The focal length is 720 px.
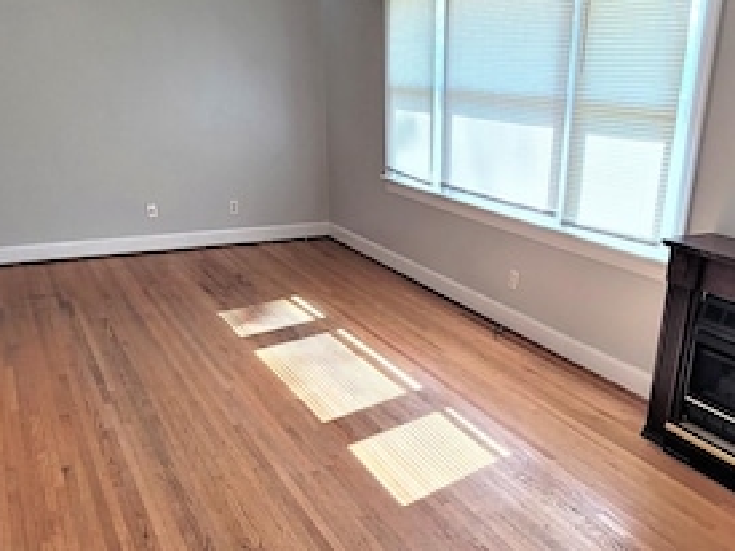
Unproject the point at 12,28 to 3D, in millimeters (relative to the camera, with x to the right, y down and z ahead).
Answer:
(-2343, -1588, 5323)

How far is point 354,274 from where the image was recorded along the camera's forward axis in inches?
213

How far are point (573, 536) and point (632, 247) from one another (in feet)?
5.07

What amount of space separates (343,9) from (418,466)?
13.5ft

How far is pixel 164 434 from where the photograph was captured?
301 cm

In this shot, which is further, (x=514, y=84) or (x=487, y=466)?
(x=514, y=84)

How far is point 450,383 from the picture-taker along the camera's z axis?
11.4 feet

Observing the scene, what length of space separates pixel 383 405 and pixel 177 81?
3590 millimetres

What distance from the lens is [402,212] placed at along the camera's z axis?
17.5 feet

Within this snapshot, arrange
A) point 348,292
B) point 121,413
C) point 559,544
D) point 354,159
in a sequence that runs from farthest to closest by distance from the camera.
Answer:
point 354,159 > point 348,292 > point 121,413 > point 559,544

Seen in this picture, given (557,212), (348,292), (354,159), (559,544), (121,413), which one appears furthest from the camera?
(354,159)

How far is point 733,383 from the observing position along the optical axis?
2557 mm

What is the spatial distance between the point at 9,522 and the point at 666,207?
2.82 m

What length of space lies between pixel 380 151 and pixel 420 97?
650mm

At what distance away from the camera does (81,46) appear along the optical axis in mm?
5516

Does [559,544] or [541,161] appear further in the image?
[541,161]

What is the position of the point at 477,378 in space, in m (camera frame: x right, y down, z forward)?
(0.56, 0.53, 3.54)

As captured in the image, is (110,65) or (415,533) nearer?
(415,533)

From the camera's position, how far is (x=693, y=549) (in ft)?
7.09

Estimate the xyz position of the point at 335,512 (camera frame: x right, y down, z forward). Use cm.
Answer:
(-11, 84, 244)

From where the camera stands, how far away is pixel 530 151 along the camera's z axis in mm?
3969

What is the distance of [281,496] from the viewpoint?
2547 mm

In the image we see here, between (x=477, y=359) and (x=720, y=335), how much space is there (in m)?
1.41
